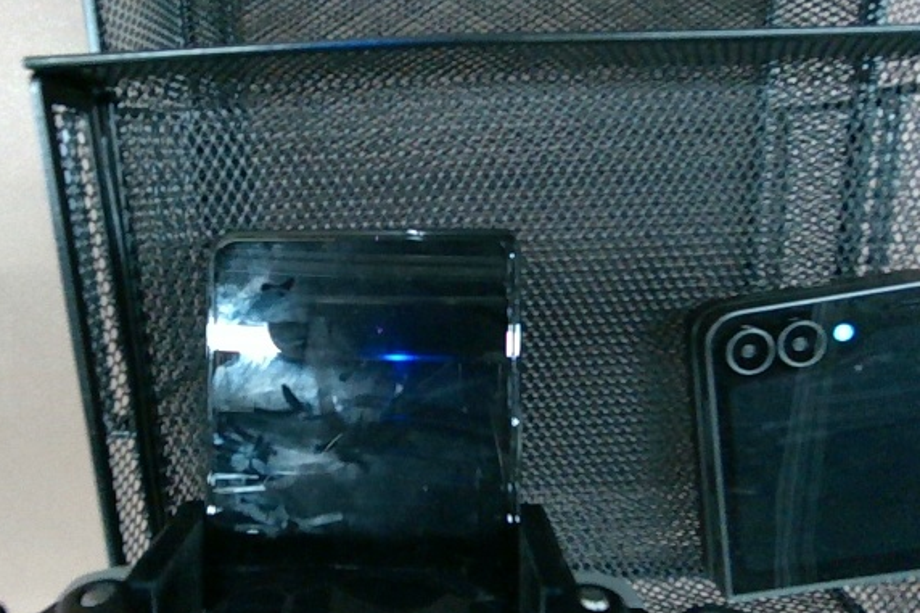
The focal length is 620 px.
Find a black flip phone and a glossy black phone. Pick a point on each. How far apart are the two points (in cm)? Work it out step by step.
Black flip phone: pixel (822, 433), depth ≈ 16.0 cm
Glossy black phone: pixel (364, 403), depth ≈ 14.7 cm
Offset across the image ≈ 11.9 cm
Depth offset = 16.0 - 14.7 = 1.3 cm
Straight-line distance = sqrt(offset across the image^2 + depth offset^2) = sqrt(11.9^2 + 1.3^2) = 12.0 cm
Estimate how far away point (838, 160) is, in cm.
23.8
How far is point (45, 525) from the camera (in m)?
0.310
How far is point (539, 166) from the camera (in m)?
0.281
